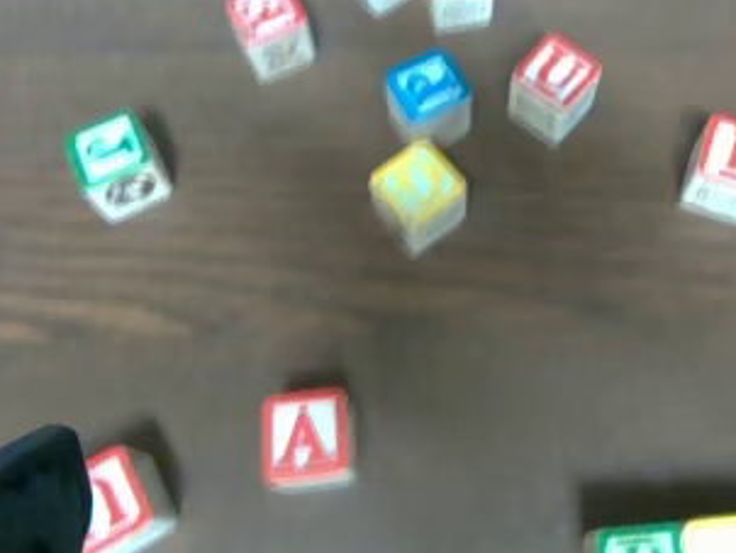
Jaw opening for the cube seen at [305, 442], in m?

0.032

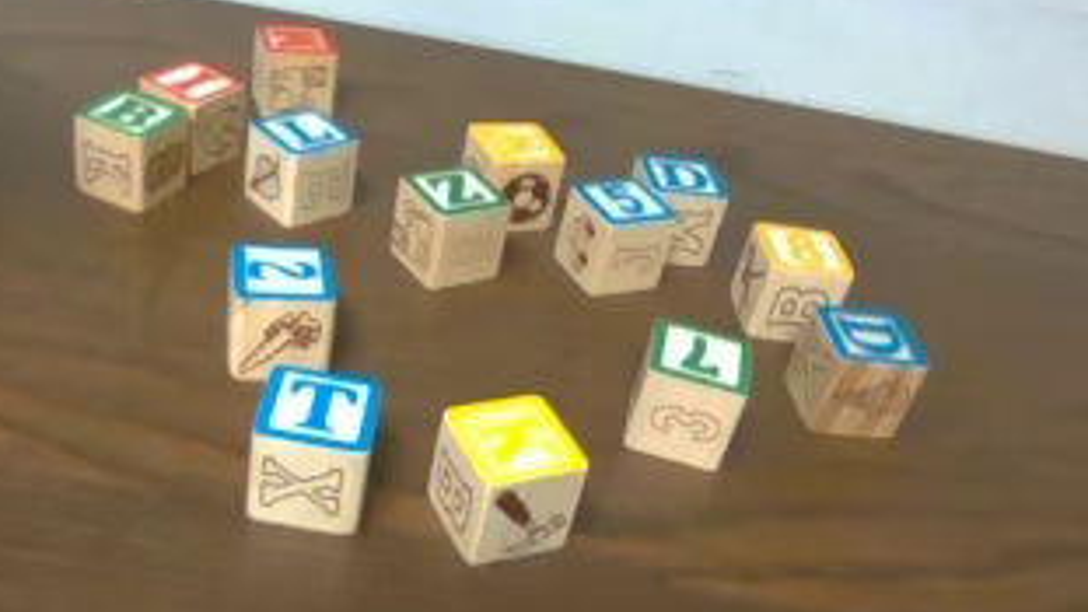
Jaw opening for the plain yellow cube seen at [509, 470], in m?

0.044

